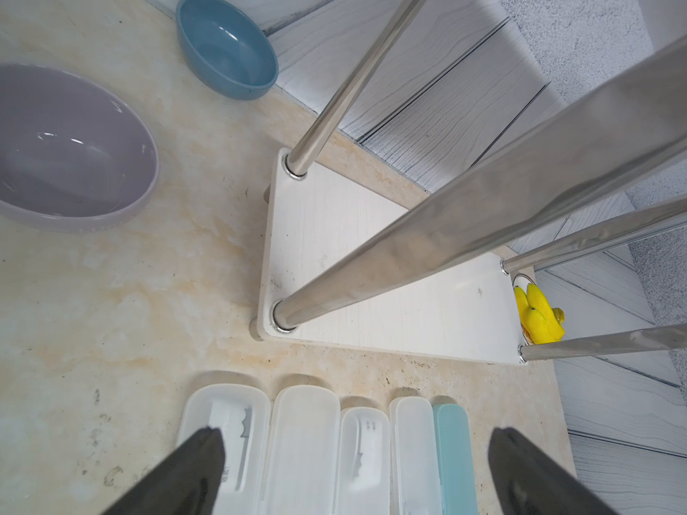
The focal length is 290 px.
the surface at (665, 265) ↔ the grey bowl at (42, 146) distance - 43in
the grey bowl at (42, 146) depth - 9in
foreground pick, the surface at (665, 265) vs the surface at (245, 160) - the surface at (245, 160)
